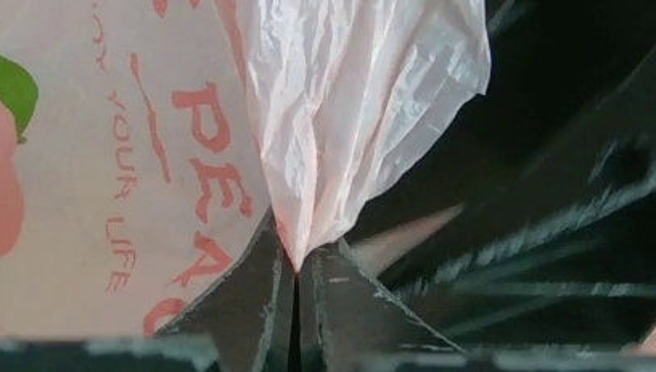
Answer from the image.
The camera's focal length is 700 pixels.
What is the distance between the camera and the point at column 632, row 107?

12.4 centimetres.

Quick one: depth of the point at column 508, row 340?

16.5 centimetres from the camera.

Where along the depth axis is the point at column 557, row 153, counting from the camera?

Looks like 13.3 centimetres.

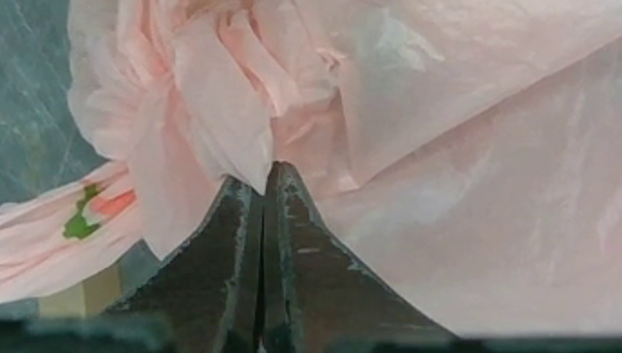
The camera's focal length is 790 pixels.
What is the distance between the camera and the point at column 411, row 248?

16.9 centimetres.

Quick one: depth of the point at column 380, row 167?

14.8 centimetres from the camera.

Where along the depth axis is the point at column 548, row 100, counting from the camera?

Looks like 16.5 centimetres.

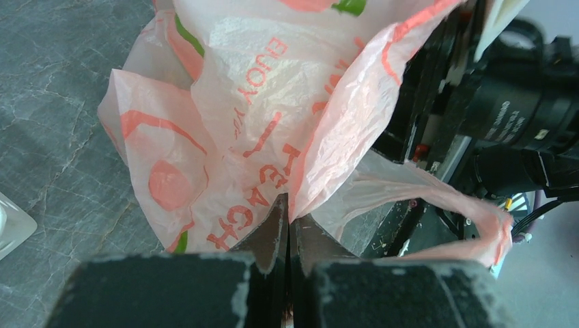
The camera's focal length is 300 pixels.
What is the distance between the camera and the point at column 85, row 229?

19.7 centimetres.

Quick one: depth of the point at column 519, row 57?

15.7 centimetres from the camera.

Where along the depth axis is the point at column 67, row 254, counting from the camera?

Looks like 18.9 centimetres.

